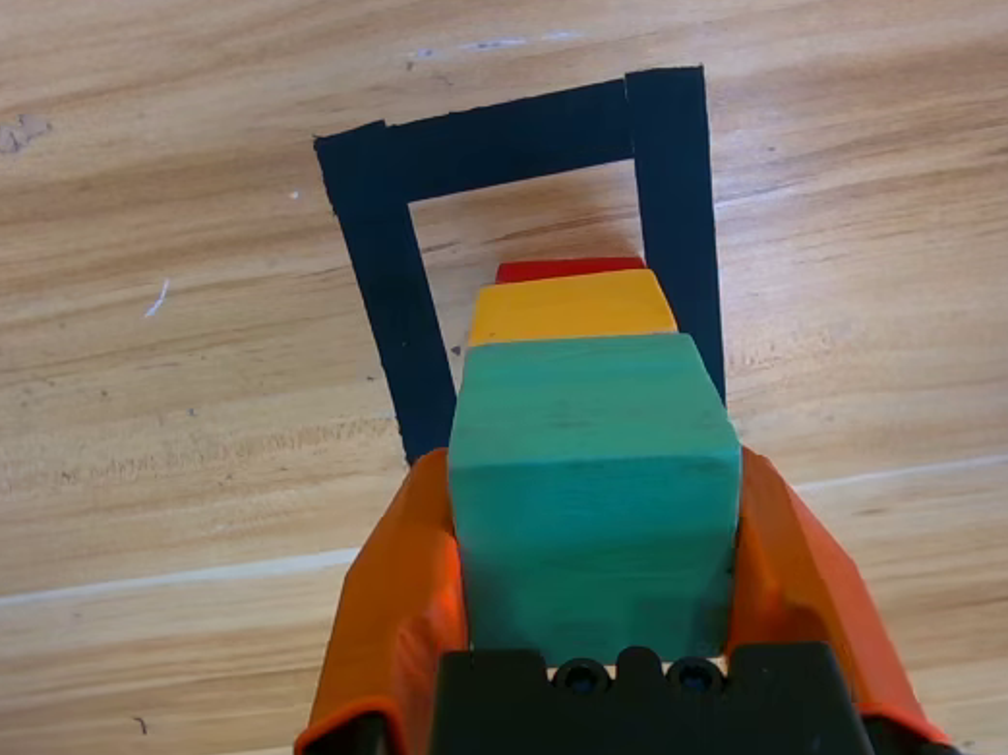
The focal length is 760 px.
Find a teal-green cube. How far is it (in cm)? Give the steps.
Location: (594, 448)
Endpoints: (452, 507), (738, 492)
Size in pixels = √((738 - 452)² + (507 - 492)²) = 286 px
Physical size ≈ 4.5 cm
Distance from the camera = focal length · physical size / size in pixels = 760 · 4.5 / 286 = 12.0 cm
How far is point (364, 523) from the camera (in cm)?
25.6
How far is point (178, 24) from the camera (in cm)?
18.7
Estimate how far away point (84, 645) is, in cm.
28.3
